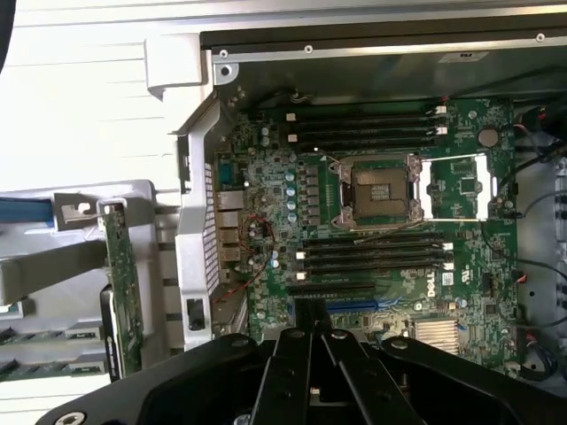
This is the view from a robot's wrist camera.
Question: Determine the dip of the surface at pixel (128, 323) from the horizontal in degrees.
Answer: 88

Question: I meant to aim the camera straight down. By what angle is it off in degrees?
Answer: 2

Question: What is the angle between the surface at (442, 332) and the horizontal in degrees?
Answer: 2

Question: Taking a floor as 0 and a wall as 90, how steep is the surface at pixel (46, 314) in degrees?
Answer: 3

